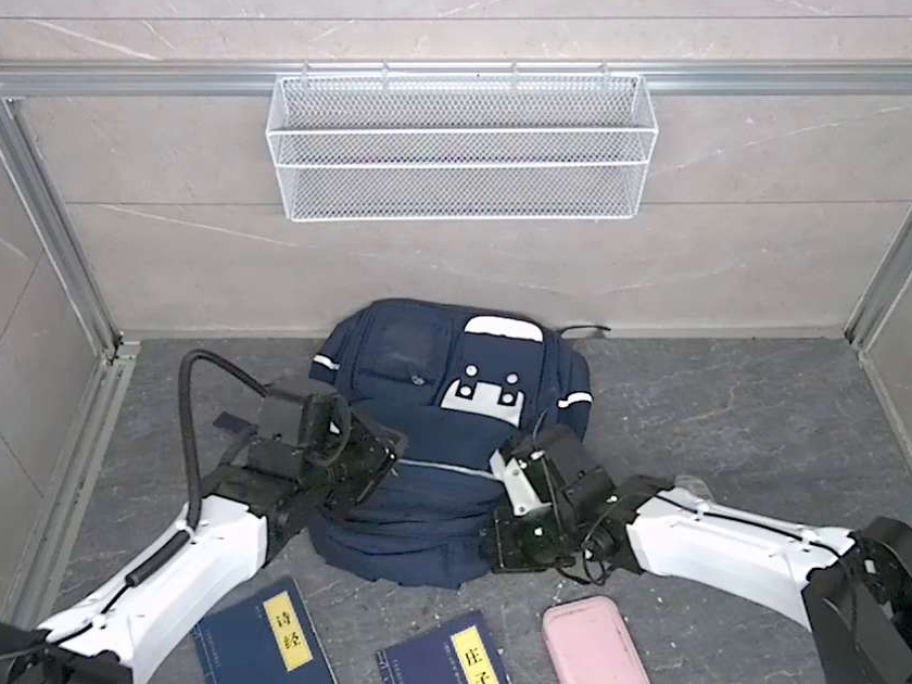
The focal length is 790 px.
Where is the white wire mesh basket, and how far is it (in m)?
(345, 147), 0.915 m
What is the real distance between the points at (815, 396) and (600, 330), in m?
0.331
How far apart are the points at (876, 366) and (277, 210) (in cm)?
95.6
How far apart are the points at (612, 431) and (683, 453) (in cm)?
10.0
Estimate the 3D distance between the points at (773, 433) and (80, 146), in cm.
101.1
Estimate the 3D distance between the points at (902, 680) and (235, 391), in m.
0.920
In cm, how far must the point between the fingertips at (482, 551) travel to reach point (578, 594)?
13.3
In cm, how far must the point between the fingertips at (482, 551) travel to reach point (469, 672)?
13.6
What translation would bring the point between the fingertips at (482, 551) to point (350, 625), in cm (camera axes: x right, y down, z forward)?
-15.5, 8.9, 0.3
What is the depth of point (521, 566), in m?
0.827
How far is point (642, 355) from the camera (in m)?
1.208
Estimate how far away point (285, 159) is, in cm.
90.2
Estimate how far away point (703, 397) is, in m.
1.162
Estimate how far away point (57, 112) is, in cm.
98.8
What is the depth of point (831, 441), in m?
1.115
